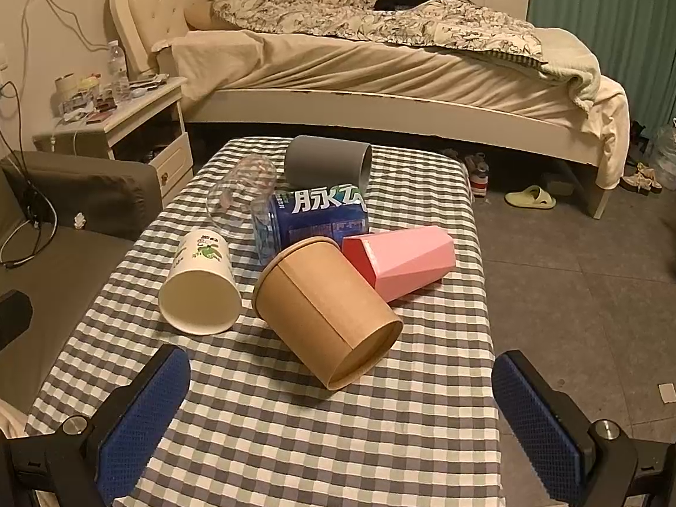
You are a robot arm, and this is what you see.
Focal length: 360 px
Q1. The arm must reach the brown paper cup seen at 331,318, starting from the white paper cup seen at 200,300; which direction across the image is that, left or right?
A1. right

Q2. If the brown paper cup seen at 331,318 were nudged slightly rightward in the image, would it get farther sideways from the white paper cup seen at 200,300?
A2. yes

